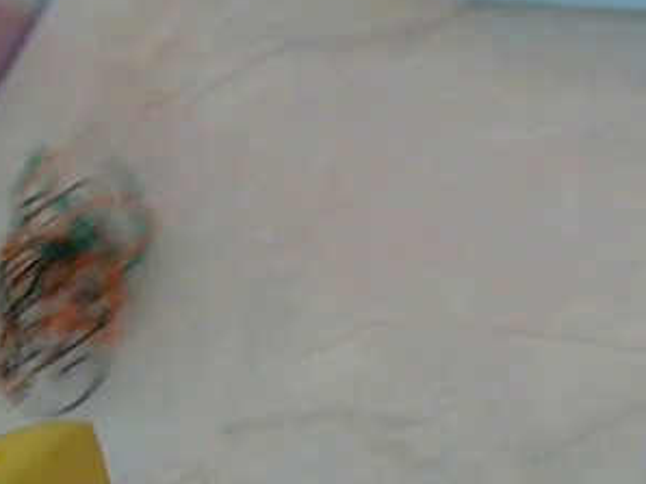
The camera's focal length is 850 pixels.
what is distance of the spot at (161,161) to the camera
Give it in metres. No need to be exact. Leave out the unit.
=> 0.50
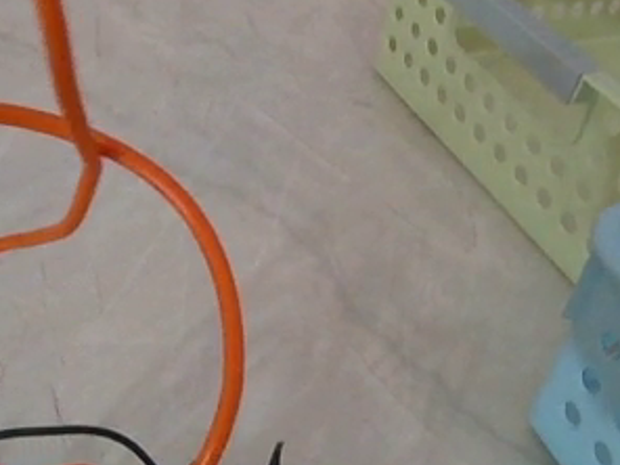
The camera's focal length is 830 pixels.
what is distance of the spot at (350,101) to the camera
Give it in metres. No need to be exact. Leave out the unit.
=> 0.39
